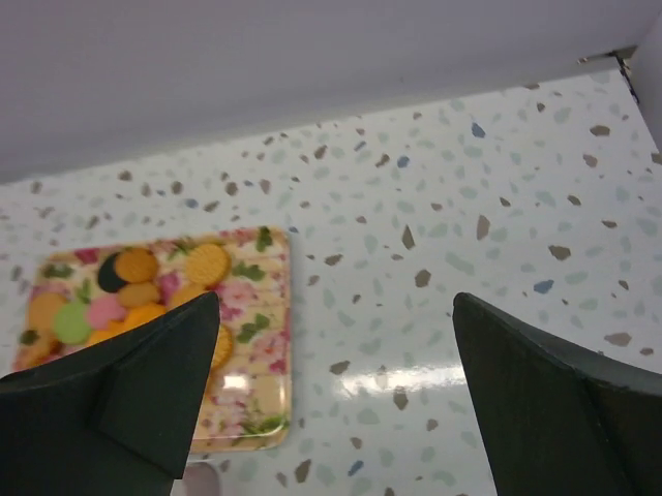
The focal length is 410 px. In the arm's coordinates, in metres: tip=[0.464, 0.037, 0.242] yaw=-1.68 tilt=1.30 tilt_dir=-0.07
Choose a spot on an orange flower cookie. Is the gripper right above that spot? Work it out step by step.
Orange flower cookie: pixel (223, 353)
Spot straight below the gripper: (377, 381)
Error right in the picture: about -0.143 m
Error up in the picture: about 0.027 m
Picture right, in the arm's axes = (cos(yaw), sin(yaw)) = (cos(-1.68), sin(-1.68)) = (-0.109, -0.994)
Picture up, in the arm's axes = (-sin(yaw), cos(yaw)) = (0.994, -0.109)
Move = error right * picture right + error up * picture up = -0.143 * (-0.109, -0.994) + 0.027 * (0.994, -0.109) = (0.042, 0.139) m
Goal = tip + move = (0.464, 0.037) + (0.042, 0.139) = (0.506, 0.176) m
Distance to move = sqrt(0.042^2 + 0.139^2) = 0.145 m
Lined up (within 0.02 m)? 0.145 >= 0.02, so no
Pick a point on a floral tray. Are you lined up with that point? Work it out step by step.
Floral tray: pixel (244, 410)
Spot straight below the gripper: (377, 381)
Error right in the picture: about -0.123 m
Error up in the picture: about -0.025 m
Picture right, in the arm's axes = (cos(yaw), sin(yaw)) = (cos(-1.68), sin(-1.68)) = (-0.109, -0.994)
Picture up, in the arm's axes = (-sin(yaw), cos(yaw)) = (0.994, -0.109)
Move = error right * picture right + error up * picture up = -0.123 * (-0.109, -0.994) + (-0.025) * (0.994, -0.109) = (-0.011, 0.125) m
Goal = tip + move = (0.464, 0.037) + (-0.011, 0.125) = (0.453, 0.162) m
Distance to move = sqrt((-0.011)^2 + 0.125^2) = 0.125 m
Lined up (within 0.02 m)? 0.125 >= 0.02, so no
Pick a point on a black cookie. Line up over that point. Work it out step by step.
Black cookie: pixel (109, 281)
Spot straight below the gripper: (377, 381)
Error right in the picture: about -0.279 m
Error up in the picture: about 0.105 m
Picture right, in the arm's axes = (cos(yaw), sin(yaw)) = (cos(-1.68), sin(-1.68)) = (-0.109, -0.994)
Picture up, in the arm's axes = (-sin(yaw), cos(yaw)) = (0.994, -0.109)
Move = error right * picture right + error up * picture up = -0.279 * (-0.109, -0.994) + 0.105 * (0.994, -0.109) = (0.135, 0.266) m
Goal = tip + move = (0.464, 0.037) + (0.135, 0.266) = (0.599, 0.303) m
Distance to move = sqrt(0.135^2 + 0.266^2) = 0.298 m
Lined up already (within 0.02 m)? 0.298 >= 0.02, so no
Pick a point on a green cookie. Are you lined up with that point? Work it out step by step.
Green cookie: pixel (72, 330)
Spot straight below the gripper: (377, 381)
Error right in the picture: about -0.312 m
Error up in the picture: about 0.054 m
Picture right, in the arm's axes = (cos(yaw), sin(yaw)) = (cos(-1.68), sin(-1.68)) = (-0.109, -0.994)
Picture up, in the arm's axes = (-sin(yaw), cos(yaw)) = (0.994, -0.109)
Move = error right * picture right + error up * picture up = -0.312 * (-0.109, -0.994) + 0.054 * (0.994, -0.109) = (0.088, 0.304) m
Goal = tip + move = (0.464, 0.037) + (0.088, 0.304) = (0.552, 0.341) m
Distance to move = sqrt(0.088^2 + 0.304^2) = 0.316 m
Lined up (within 0.02 m)? 0.316 >= 0.02, so no
